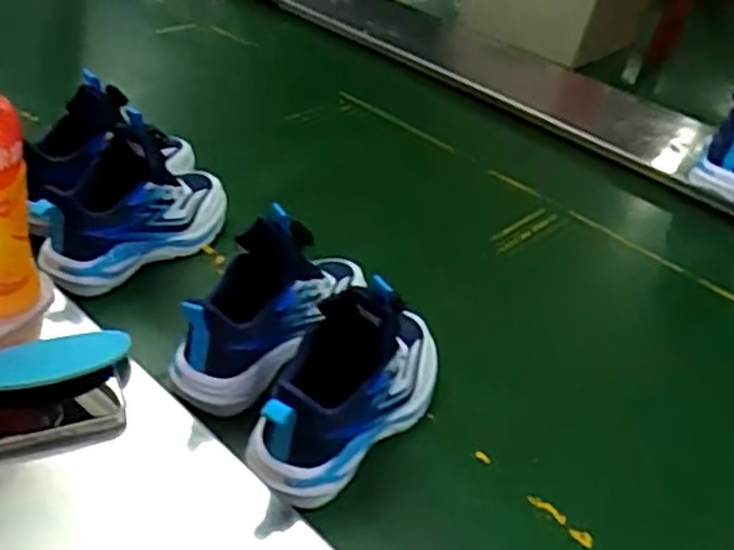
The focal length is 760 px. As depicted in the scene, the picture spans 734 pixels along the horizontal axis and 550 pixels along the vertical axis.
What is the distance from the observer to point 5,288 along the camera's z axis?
1.975 ft

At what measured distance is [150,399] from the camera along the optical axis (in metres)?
0.60

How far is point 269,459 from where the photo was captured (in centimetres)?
54.3

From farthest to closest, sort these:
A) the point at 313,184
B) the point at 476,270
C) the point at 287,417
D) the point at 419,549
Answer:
the point at 476,270 → the point at 313,184 → the point at 419,549 → the point at 287,417

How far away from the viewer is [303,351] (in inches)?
22.48

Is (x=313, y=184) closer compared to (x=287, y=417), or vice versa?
(x=287, y=417)

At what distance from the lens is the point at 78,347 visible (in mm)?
589

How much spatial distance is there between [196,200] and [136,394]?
0.836 ft

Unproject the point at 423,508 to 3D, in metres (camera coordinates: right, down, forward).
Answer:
(0.043, 0.182, 0.586)

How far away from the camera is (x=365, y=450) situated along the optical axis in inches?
23.12

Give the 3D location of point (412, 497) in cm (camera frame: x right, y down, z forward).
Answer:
(3.6, 17.4, 59.2)

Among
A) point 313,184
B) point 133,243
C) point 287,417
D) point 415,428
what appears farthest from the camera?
point 313,184

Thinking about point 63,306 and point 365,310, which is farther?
point 63,306

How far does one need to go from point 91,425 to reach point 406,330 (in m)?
0.27

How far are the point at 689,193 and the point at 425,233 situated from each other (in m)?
0.35

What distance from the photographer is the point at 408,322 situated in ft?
2.20

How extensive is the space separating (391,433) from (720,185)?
2.006ft

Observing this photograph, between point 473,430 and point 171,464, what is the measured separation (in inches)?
10.25

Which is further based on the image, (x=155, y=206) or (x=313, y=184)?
(x=313, y=184)

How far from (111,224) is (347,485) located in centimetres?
31.6

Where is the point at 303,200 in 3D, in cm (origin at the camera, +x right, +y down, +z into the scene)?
(-8.6, -10.0, 100.6)

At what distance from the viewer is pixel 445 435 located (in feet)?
2.14

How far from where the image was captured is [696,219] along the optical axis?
104.0 cm
